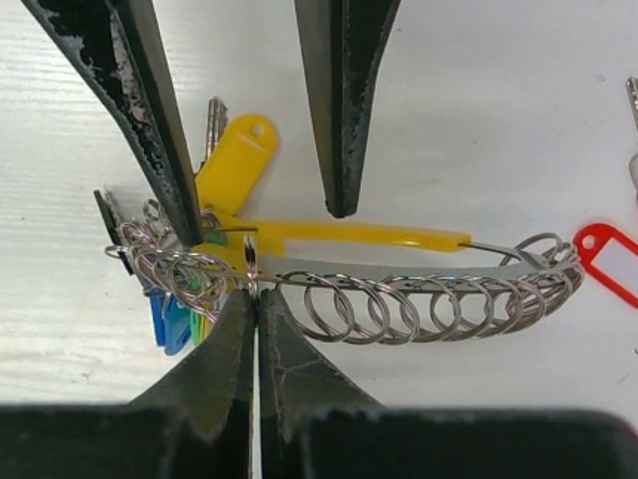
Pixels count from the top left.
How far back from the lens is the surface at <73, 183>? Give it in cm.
23.6 cm
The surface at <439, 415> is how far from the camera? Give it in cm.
3.5 cm
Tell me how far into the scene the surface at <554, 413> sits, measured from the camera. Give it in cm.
3.6 cm
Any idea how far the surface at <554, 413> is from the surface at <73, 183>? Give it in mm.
235 mm
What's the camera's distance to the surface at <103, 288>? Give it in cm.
23.8 cm
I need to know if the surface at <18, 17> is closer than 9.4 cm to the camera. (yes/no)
no
